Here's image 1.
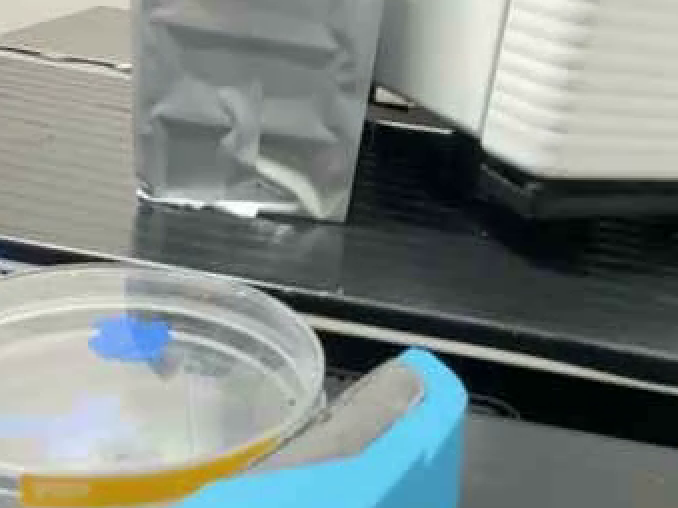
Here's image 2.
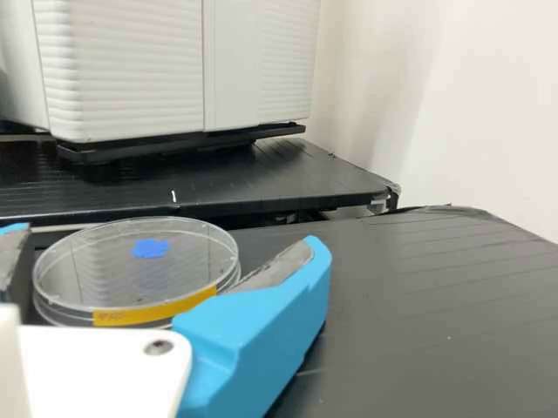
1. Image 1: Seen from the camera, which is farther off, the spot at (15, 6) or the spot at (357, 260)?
spot at (15, 6)
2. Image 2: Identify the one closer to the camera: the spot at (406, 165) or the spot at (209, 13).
spot at (209, 13)
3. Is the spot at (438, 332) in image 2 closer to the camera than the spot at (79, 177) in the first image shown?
Yep.
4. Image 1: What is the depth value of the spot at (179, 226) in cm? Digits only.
34.6
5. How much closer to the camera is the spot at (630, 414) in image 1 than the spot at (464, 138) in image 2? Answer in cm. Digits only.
6.8
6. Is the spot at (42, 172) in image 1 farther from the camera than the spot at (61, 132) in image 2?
Yep.
